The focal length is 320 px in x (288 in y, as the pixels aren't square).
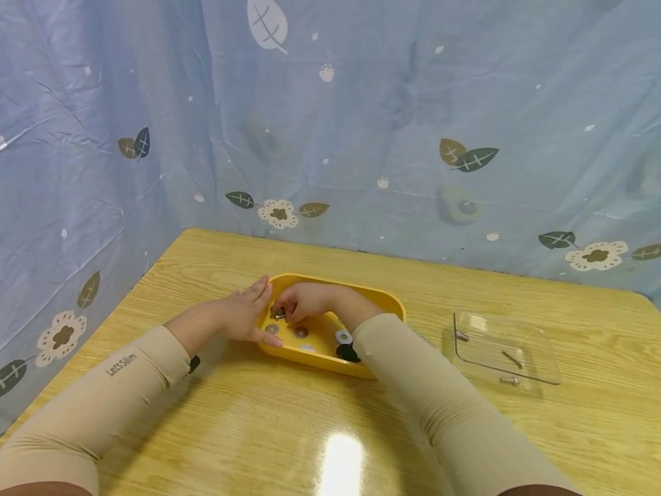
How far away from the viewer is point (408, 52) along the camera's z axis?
462mm

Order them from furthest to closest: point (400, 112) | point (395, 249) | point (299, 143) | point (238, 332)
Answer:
point (395, 249), point (299, 143), point (400, 112), point (238, 332)

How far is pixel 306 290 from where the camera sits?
50.7 centimetres

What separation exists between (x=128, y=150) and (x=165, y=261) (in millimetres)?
267

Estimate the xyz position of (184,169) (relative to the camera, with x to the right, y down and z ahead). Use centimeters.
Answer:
(-30.9, -18.6, 65.0)

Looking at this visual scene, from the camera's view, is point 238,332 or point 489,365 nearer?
point 238,332

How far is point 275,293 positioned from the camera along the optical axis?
55.7 cm

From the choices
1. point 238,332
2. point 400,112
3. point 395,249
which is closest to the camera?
point 238,332

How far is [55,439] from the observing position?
264mm

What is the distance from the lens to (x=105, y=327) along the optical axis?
1.721ft

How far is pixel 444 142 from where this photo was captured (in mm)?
547

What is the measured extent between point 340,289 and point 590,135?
0.436 m

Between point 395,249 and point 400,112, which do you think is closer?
point 400,112

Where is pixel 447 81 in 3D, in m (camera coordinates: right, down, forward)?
(0.164, -0.263, 0.483)

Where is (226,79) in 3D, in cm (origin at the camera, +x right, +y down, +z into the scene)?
(-17.1, -30.7, 51.2)

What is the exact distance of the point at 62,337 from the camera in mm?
438

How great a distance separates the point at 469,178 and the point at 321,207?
272 millimetres

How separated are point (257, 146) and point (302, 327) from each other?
1.236 feet

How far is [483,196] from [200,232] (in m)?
0.613

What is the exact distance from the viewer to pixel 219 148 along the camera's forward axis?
60.1 centimetres

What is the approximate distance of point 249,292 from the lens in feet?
1.709

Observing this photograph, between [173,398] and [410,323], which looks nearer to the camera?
[173,398]

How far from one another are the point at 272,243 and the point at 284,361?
0.329m
